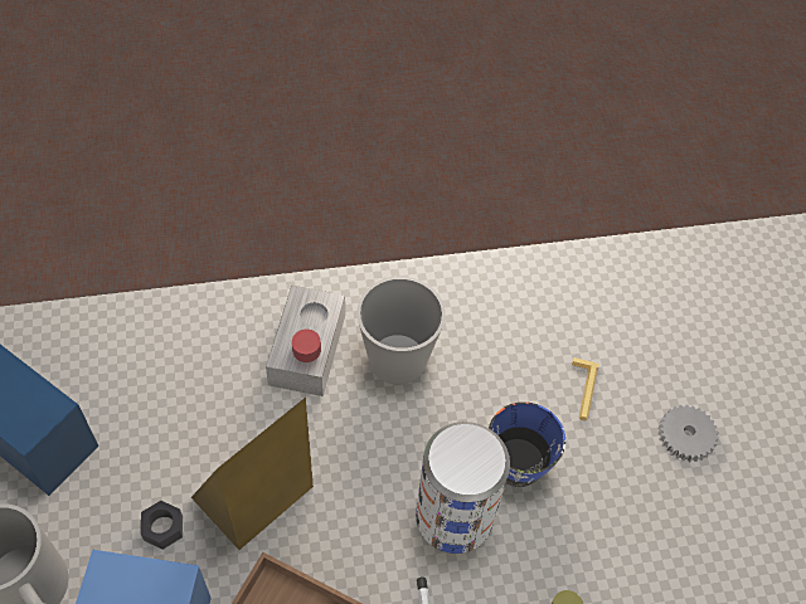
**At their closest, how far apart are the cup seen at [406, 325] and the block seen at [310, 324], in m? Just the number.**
0.027

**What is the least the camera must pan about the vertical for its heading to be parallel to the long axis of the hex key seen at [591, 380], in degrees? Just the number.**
12

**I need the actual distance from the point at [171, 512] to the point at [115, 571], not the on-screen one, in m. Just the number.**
0.097

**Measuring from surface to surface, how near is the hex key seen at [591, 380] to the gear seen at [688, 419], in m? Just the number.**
0.063

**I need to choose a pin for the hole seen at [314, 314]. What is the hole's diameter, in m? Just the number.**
0.026

